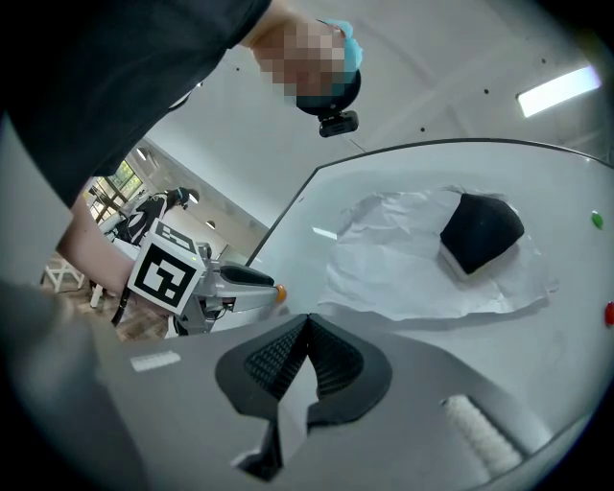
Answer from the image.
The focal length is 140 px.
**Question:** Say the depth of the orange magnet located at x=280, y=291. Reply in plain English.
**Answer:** Measured from the camera, the orange magnet located at x=280, y=291 is 8.9 in away.

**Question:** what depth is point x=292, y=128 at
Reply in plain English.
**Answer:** Looking through the camera, point x=292, y=128 is about 88.3 in away.

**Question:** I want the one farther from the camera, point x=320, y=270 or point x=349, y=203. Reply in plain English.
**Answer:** When point x=320, y=270 and point x=349, y=203 are compared by camera distance, the farther is point x=349, y=203.

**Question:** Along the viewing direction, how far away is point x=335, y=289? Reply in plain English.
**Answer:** The distance between the lens and point x=335, y=289 is 7.1 in.

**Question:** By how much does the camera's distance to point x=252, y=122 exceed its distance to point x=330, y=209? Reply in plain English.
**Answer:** Seen from the camera, point x=252, y=122 lies further off than point x=330, y=209 by about 80.3 in.

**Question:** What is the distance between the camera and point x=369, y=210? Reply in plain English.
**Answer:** In camera coordinates, point x=369, y=210 has a depth of 9.1 in.

